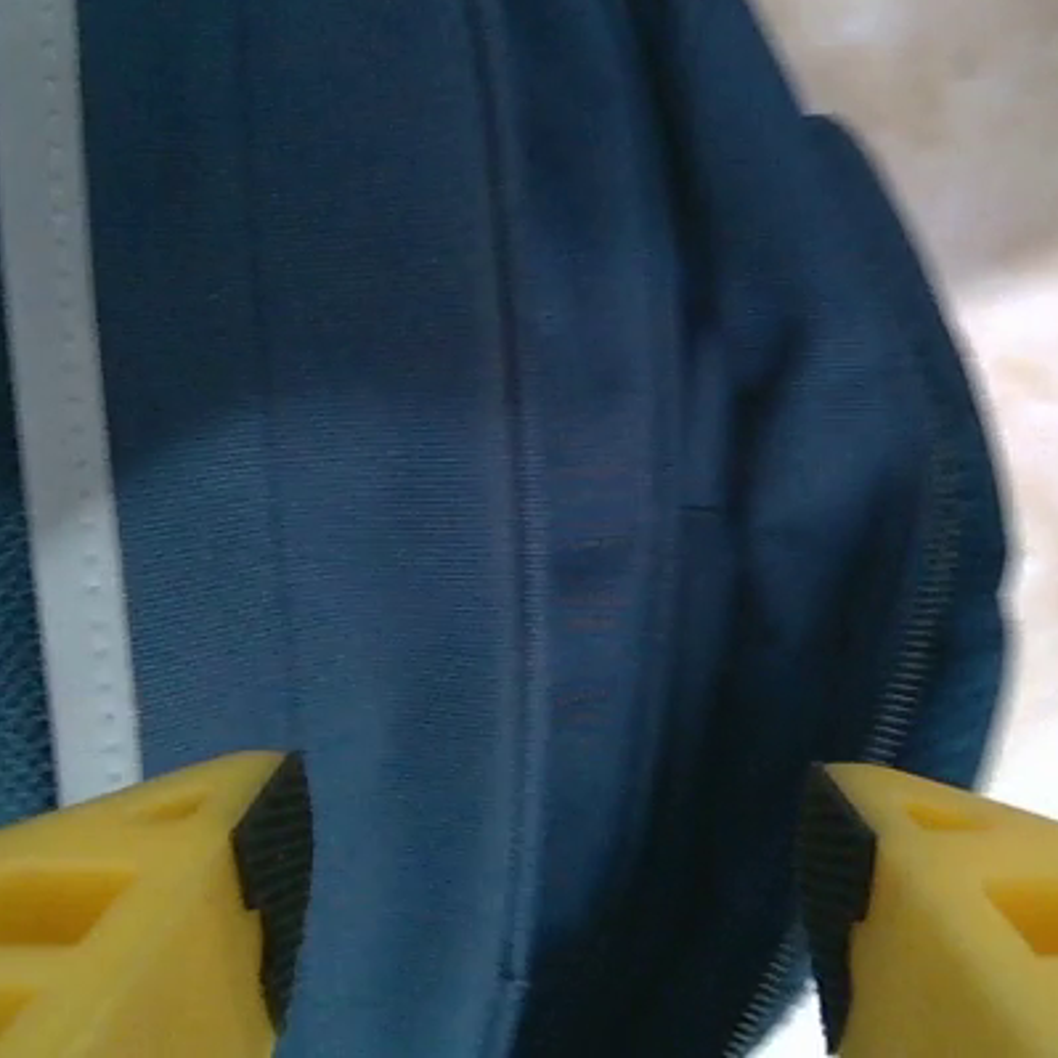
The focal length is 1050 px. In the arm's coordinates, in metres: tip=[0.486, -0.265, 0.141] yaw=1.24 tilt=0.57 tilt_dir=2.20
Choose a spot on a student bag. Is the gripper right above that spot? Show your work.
Student bag: pixel (407, 449)
Where the gripper would land: (407, 660)
Gap right in the picture ≈ 0.000 m
Gap up in the picture ≈ 0.032 m
Picture right, in the arm's axes = (cos(yaw), sin(yaw)) = (cos(1.24), sin(1.24)) = (0.325, 0.946)
Picture up, in the arm's axes = (-sin(yaw), cos(yaw)) = (-0.946, 0.325)
Move = gap right × picture right + gap up × picture up = 0.000 × (0.325, 0.946) + 0.032 × (-0.946, 0.325) = (-0.030, 0.010) m
Goal = tip + move = (0.486, -0.265) + (-0.030, 0.010) = (0.456, -0.255) m
Length of the move = √((-0.030)² + 0.010²) = 0.032 m
Lined up (within 0.02 m)? 0.032 ≥ 0.02, so no
